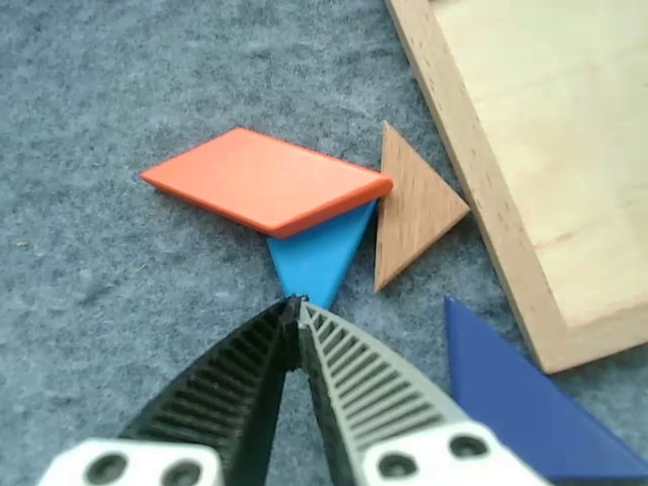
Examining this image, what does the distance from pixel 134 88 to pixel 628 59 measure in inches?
5.63

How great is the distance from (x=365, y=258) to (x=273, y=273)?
0.089ft

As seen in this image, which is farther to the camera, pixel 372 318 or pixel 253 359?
pixel 372 318

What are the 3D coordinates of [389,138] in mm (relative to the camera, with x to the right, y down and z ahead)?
(18, -28, 125)

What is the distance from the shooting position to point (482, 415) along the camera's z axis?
10.9 centimetres

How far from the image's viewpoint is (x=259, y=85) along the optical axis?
13.9 cm

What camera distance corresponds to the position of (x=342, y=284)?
0.431ft

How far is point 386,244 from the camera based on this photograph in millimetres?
121

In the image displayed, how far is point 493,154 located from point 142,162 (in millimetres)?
104

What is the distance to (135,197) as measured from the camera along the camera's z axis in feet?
0.47

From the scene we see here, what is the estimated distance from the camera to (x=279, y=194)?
0.12 m

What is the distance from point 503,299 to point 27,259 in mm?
146

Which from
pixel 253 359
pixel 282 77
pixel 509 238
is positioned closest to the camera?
pixel 253 359

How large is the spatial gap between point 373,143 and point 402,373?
7.0 cm

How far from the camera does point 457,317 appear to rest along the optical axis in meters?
0.12

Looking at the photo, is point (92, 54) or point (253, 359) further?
point (92, 54)

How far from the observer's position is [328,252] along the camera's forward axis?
0.402ft

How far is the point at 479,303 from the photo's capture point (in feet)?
0.41

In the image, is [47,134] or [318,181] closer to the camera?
[318,181]

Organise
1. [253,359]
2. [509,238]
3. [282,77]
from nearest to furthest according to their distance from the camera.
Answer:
[253,359] → [509,238] → [282,77]

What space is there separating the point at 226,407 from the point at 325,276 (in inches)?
1.84

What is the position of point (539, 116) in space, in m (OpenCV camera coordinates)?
(0.058, -0.034, 0.124)

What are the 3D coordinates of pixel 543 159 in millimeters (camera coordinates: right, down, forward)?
(59, -22, 123)
